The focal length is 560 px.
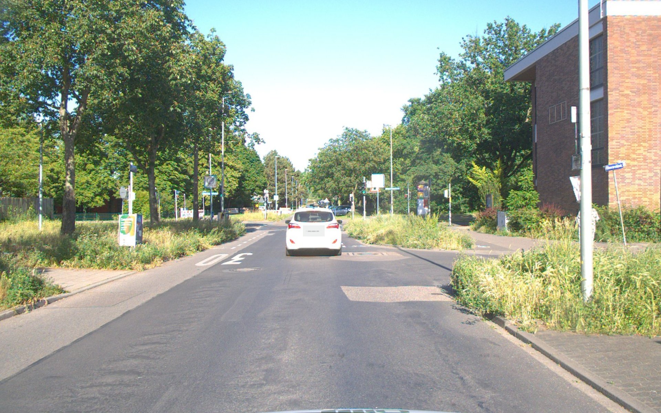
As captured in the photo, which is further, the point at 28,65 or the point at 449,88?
the point at 449,88

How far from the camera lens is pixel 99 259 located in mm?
14207

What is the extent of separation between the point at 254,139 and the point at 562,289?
30.9 m

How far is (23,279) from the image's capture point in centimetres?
932

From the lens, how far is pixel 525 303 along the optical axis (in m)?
7.16

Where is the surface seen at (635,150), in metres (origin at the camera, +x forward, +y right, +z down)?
(25.23, 13.60, -2.28)

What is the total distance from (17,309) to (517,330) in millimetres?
7349

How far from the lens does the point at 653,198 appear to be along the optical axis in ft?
82.8

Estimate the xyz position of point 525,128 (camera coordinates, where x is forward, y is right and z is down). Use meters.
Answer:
(41.46, 14.14, -5.29)

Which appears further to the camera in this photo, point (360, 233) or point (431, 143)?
point (431, 143)

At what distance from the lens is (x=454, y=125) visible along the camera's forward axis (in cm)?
4292

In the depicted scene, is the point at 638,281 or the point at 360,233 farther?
the point at 360,233

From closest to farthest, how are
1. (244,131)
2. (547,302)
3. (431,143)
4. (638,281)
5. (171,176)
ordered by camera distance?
(638,281) → (547,302) → (244,131) → (431,143) → (171,176)

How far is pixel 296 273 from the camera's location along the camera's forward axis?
12.3 meters

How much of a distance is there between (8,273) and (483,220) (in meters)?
26.3

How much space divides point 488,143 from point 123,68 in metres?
35.7

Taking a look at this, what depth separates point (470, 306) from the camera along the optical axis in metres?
8.53

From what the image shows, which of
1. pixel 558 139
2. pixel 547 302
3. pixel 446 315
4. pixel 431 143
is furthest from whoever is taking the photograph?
pixel 431 143

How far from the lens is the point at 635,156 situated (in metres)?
25.2

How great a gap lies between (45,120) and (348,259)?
12343mm

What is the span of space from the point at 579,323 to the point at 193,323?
483 cm

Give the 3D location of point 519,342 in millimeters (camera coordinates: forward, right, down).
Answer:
(6271, 2071, 1496)

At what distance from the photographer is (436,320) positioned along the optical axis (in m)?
7.39
